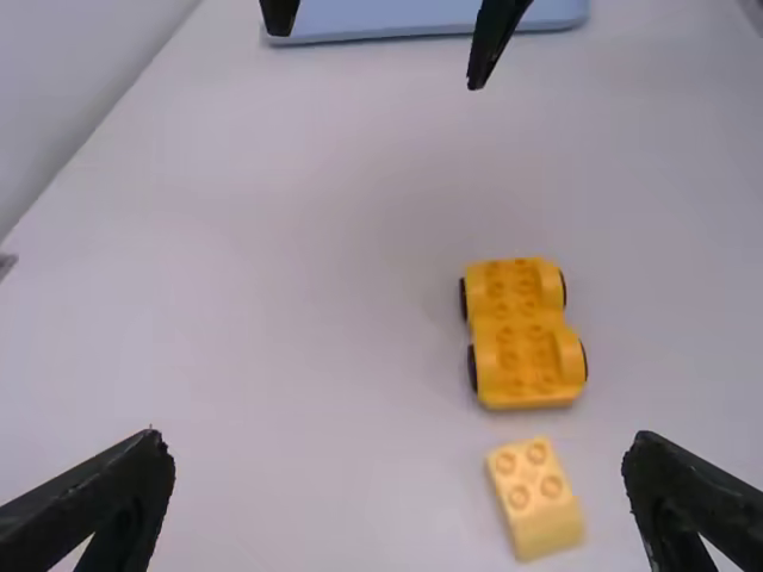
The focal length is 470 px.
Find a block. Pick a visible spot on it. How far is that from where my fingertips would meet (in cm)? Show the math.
Where the fingertips would meet: at (394, 459), depth ≈ 9.5 cm
Block: at (534, 498), depth ≈ 21.0 cm
Ahead = object depth - fingertip depth = 21.0 - 9.5 = 11.5 cm
Right of the fingertips ≈ 6.4 cm
Down from the fingertips ≈ 6.0 cm
Total distance = √(ahead² + right² + down²) = √(11.5² + 6.4² + 6.0²) = 14.5 cm
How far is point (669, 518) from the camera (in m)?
0.08
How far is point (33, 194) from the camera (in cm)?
45.9
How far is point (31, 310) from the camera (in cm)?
35.3
